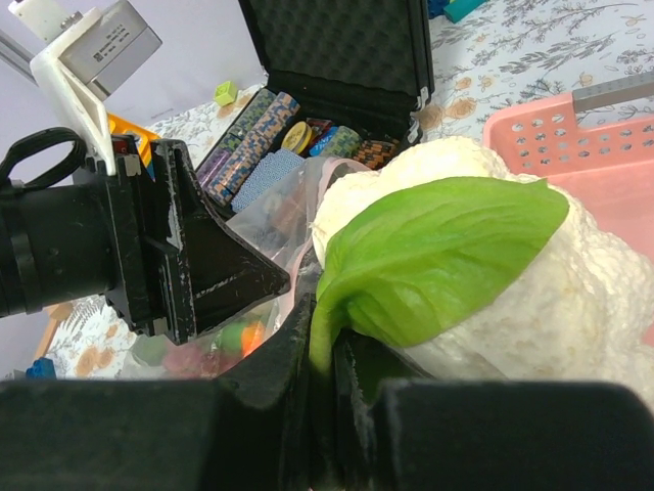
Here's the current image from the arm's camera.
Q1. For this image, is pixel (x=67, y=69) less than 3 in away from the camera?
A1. no

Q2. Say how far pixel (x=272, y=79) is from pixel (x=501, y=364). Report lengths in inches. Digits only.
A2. 24.5

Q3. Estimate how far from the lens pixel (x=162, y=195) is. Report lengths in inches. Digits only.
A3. 8.2

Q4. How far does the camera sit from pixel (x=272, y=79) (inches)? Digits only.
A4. 25.2

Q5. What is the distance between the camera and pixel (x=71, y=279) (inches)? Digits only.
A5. 8.0

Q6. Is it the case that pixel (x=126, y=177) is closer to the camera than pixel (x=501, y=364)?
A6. no

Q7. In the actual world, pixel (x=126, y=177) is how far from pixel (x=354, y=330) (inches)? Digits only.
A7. 5.8

